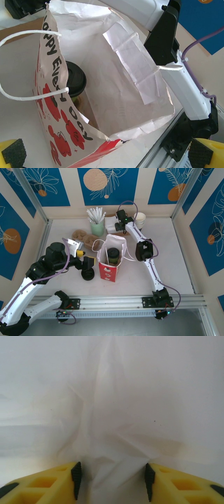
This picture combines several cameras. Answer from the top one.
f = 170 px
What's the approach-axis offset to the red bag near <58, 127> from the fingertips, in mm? 127 mm
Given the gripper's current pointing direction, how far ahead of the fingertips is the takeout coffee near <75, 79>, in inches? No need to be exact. 9 in
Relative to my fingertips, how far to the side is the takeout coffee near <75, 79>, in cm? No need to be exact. left by 6 cm
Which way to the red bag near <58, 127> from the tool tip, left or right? left
